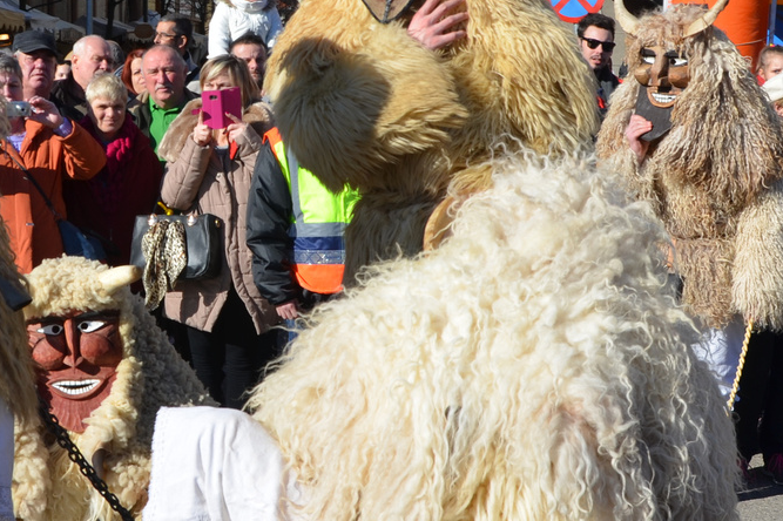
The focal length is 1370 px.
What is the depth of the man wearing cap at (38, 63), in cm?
637.5
